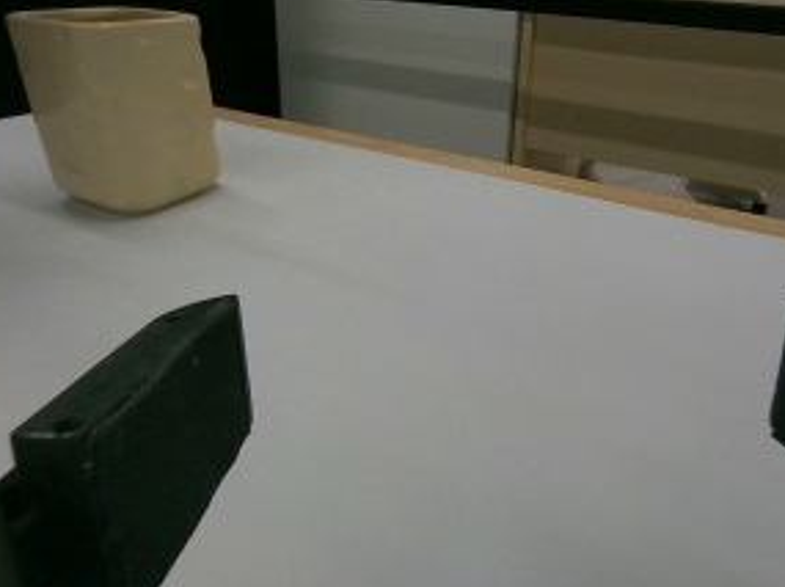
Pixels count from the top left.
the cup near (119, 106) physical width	10.2 centimetres
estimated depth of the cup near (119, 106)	33.2 centimetres
